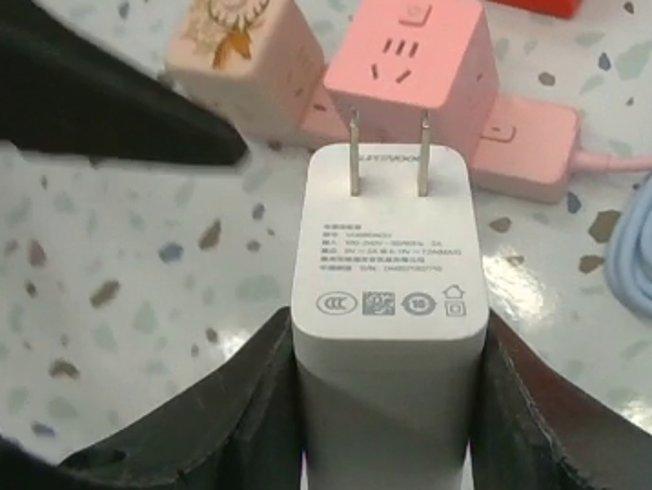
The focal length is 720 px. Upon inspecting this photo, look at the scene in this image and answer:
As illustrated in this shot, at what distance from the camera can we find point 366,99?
0.31m

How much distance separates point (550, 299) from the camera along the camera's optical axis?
1.105 feet

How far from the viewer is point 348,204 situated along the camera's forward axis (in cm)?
13.2

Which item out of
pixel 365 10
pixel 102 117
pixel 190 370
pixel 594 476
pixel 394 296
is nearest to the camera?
pixel 594 476

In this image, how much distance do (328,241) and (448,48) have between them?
20.4 centimetres

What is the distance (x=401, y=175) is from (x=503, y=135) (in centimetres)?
22.2

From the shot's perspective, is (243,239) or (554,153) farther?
(243,239)

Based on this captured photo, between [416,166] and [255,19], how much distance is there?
0.24 m

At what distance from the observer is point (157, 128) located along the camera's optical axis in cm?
15.5

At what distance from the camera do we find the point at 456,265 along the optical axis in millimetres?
119

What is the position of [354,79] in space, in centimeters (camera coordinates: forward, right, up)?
(31.4, 1.3, 7.3)

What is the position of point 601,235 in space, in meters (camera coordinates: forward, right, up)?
(0.340, 0.135, 0.004)

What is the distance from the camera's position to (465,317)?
4.37 inches

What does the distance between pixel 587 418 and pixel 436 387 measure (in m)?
0.03

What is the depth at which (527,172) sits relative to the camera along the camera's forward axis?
335mm

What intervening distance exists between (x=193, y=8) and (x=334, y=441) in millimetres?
294

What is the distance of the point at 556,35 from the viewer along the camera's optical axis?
38.9 centimetres

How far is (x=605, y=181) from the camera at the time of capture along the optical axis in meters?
0.35

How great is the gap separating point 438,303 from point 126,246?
349 millimetres

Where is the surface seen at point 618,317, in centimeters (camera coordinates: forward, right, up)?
(32.3, 13.6, -3.4)

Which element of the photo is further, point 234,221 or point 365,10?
point 234,221

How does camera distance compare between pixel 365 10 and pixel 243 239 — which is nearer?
pixel 365 10

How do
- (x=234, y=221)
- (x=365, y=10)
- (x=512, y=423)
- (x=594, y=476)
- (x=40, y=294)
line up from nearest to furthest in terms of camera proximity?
(x=594, y=476) → (x=512, y=423) → (x=365, y=10) → (x=234, y=221) → (x=40, y=294)
